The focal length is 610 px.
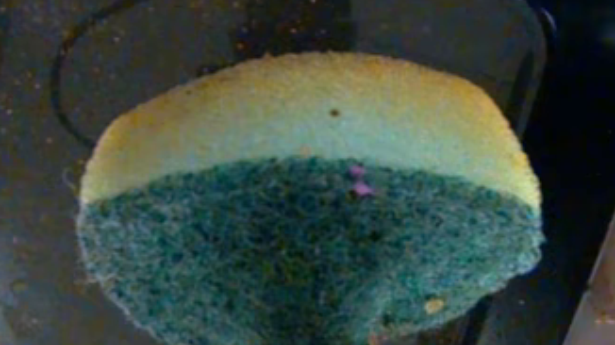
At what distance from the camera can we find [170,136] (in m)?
0.066

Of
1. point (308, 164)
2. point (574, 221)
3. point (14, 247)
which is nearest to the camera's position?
point (308, 164)

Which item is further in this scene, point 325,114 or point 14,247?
point 14,247

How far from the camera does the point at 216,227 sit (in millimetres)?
69

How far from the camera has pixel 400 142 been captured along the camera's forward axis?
0.064 metres

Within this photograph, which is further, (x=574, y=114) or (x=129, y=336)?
(x=129, y=336)

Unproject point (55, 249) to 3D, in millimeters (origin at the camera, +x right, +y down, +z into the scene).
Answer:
(-74, 23, 183)

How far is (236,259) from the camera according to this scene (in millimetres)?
73

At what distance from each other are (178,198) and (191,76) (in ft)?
0.360

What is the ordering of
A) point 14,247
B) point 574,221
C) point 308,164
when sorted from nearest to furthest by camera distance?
point 308,164 < point 574,221 < point 14,247

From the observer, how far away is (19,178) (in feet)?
0.580

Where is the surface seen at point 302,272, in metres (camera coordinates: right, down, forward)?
(-0.001, 0.012, 0.074)

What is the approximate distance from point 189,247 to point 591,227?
0.109 metres

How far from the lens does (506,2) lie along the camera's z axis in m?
0.164

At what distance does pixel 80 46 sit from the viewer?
0.166 m

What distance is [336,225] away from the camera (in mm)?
68

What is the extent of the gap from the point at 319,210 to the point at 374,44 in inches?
4.33

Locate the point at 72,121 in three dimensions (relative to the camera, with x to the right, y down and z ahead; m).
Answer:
(-0.066, -0.014, 0.172)

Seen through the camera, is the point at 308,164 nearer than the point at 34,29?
Yes

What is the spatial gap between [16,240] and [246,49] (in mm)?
88

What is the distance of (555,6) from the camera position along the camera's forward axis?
15.8cm
